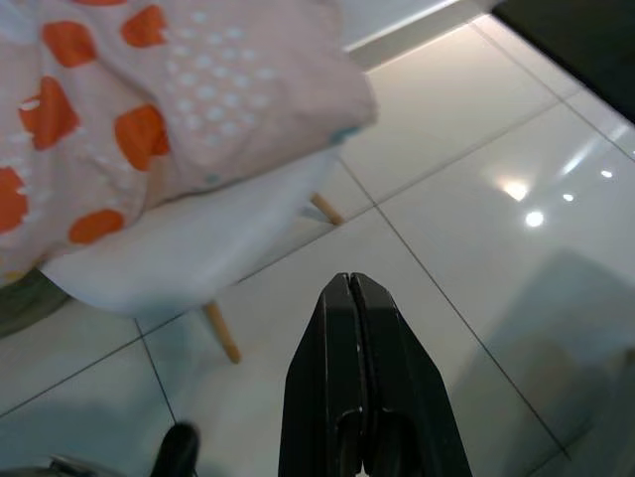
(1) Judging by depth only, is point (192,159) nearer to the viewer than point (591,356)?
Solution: yes
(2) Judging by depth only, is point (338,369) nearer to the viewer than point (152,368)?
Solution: yes
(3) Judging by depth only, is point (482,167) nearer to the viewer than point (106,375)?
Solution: no
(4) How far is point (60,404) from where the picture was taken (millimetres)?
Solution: About 850 millimetres.
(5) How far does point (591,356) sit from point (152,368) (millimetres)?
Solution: Best guess: 925 millimetres.
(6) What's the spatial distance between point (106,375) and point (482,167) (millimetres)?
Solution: Best guess: 1003 millimetres.
